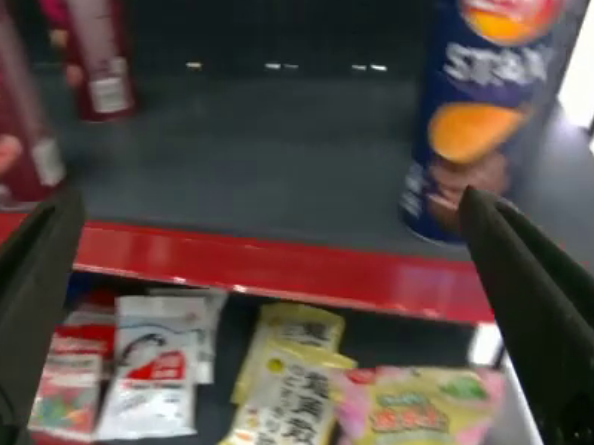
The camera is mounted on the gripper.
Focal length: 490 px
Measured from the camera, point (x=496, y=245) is 0.115m away.
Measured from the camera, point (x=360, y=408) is 0.561m away.
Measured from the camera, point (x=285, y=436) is 0.655m away.
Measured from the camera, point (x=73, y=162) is 0.430m away.
